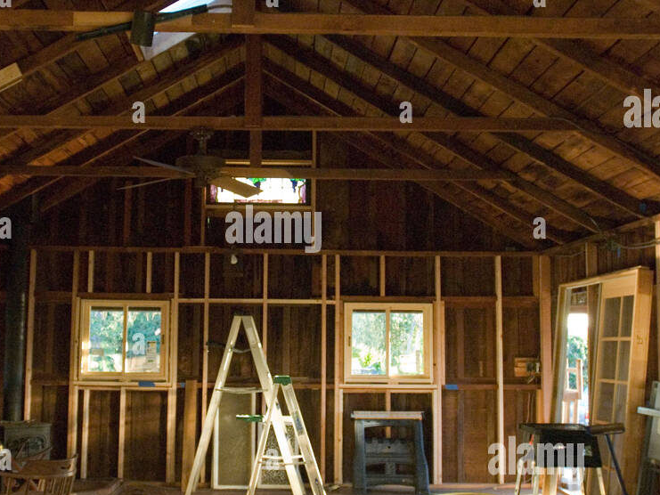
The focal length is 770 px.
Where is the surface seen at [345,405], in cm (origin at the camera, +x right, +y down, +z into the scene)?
(19, 202, 980)

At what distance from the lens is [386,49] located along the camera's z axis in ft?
23.8

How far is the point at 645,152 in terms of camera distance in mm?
6329

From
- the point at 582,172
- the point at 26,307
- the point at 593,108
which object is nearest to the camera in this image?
the point at 593,108

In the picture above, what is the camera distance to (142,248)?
9612 mm

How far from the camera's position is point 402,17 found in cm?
460

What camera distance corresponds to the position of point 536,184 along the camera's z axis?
325 inches

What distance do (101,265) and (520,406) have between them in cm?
566

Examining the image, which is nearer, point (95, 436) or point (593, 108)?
point (593, 108)

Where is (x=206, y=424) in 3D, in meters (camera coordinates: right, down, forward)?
(-1.40, 2.00, 8.55)

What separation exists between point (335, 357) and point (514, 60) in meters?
4.85

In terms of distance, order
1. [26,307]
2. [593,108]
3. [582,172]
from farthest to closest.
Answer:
1. [26,307]
2. [582,172]
3. [593,108]

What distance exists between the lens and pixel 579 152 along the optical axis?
7.05 meters

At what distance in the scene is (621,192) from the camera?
733cm

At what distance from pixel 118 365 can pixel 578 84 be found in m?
6.40

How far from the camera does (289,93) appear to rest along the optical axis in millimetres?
9865

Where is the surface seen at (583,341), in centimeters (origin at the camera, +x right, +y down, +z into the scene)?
(415, 155, 1295)

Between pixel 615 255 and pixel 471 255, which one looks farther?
pixel 471 255

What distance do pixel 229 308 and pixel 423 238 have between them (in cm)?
266

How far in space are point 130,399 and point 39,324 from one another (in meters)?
1.52

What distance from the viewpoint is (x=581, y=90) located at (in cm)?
604

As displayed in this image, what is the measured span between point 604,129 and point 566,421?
444 centimetres

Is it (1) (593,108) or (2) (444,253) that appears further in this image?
(2) (444,253)
